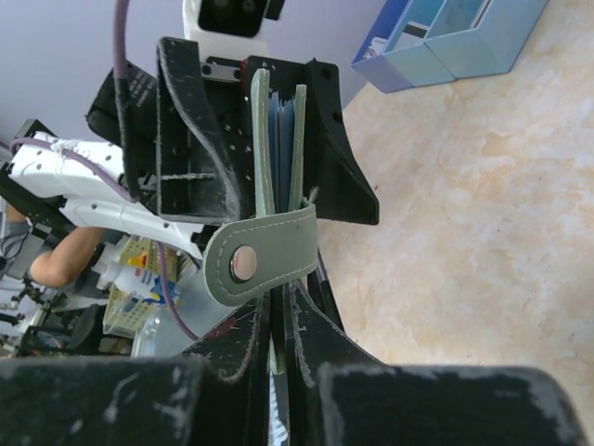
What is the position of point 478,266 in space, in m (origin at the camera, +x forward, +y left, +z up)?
(0.357, -0.161, -0.038)

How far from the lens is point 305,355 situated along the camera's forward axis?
0.248ft

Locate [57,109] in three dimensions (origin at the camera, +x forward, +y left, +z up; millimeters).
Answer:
(669, 407, 193)

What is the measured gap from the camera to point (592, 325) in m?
0.269

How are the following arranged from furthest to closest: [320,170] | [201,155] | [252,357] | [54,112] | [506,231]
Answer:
1. [54,112]
2. [506,231]
3. [320,170]
4. [201,155]
5. [252,357]

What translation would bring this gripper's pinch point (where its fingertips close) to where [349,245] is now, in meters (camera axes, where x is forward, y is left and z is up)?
(0.365, -0.073, -0.008)

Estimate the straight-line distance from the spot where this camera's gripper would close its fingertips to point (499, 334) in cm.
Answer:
24.2

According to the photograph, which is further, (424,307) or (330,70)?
(424,307)

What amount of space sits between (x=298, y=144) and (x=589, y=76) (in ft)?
1.157

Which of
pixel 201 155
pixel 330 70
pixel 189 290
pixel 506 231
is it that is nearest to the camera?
pixel 201 155

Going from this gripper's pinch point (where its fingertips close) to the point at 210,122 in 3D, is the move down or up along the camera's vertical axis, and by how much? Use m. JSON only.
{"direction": "up", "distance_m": 0.070}

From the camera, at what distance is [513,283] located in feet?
1.066

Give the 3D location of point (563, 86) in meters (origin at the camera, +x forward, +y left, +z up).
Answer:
(0.375, -0.248, 0.127)

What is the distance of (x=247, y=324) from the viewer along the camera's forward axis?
0.308ft

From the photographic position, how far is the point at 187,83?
20.4 centimetres

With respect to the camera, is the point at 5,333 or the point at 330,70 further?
the point at 5,333

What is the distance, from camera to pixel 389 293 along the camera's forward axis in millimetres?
423

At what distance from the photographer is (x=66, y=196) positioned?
1.603 ft

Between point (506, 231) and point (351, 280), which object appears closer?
point (506, 231)

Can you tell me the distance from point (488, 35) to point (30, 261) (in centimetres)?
87.2

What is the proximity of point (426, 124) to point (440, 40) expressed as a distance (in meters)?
0.102

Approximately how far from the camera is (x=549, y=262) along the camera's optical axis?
1.019ft

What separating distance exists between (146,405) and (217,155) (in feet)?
0.519

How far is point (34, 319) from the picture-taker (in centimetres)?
257.4

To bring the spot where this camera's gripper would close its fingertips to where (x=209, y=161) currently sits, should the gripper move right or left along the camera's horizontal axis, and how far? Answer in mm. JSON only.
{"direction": "left", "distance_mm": 38}

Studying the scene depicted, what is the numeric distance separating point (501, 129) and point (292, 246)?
36.8 cm
